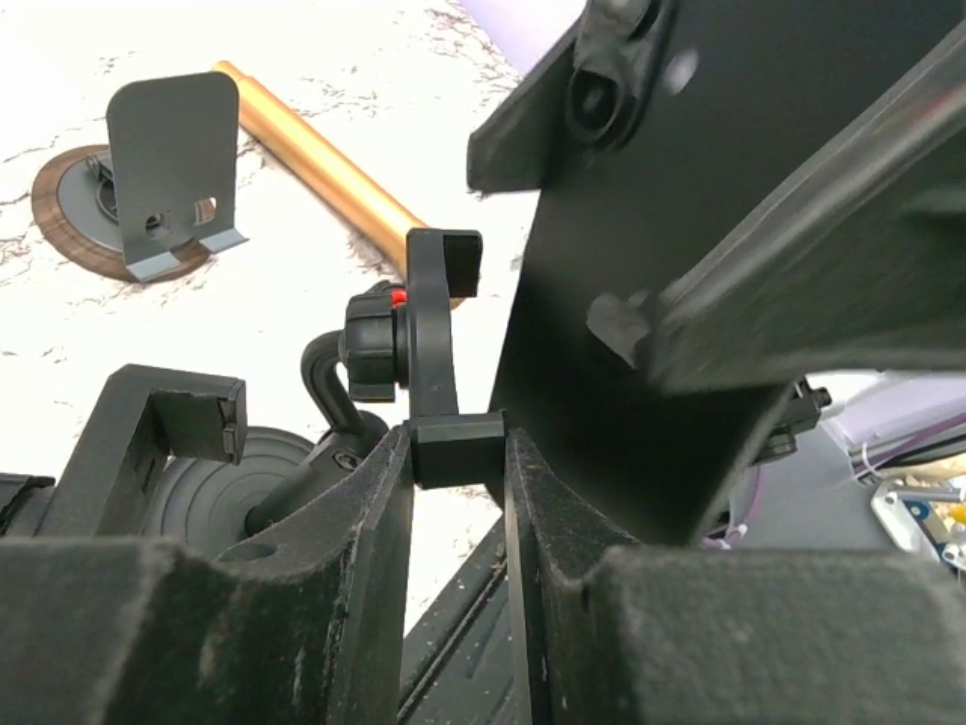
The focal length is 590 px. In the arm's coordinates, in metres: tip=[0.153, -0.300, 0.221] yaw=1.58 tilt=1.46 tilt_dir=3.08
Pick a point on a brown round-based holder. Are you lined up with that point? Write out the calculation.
Brown round-based holder: pixel (101, 260)
Spot straight below the gripper: (461, 444)
Gap right in the picture ~ -0.115 m
Gap up in the picture ~ 0.157 m
Picture right, in the arm's axes = (cos(yaw), sin(yaw)) = (cos(1.58), sin(1.58)) = (-0.009, 1.000)
Picture up, in the arm's axes = (-sin(yaw), cos(yaw)) = (-1.000, -0.009)
Move = gap right * picture right + gap up * picture up = -0.115 * (-0.009, 1.000) + 0.157 * (-1.000, -0.009) = (-0.156, -0.116) m
New position = tip + move = (0.153, -0.300) + (-0.156, -0.116) = (-0.003, -0.416) m
Length of the move = sqrt((-0.156)**2 + (-0.116)**2) = 0.194 m
Lined up (within 0.02 m)? 0.194 >= 0.02, so no
